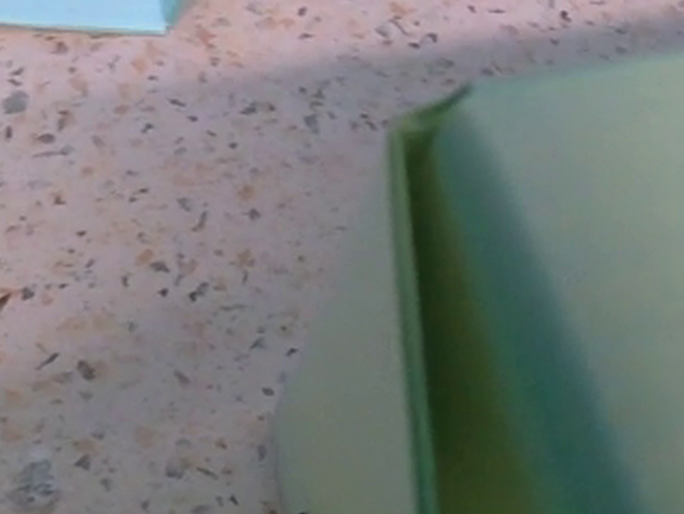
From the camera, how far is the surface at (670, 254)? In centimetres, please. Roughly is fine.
About 7 cm.
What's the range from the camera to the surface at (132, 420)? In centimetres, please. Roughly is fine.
I'd say 14 cm.
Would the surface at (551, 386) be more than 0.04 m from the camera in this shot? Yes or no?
Yes.
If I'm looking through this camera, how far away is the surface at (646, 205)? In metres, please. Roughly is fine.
Depth: 0.07 m.
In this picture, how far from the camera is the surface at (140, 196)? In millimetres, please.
Looks like 154 mm.
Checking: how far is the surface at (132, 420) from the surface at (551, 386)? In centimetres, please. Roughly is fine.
The distance is about 9 cm.
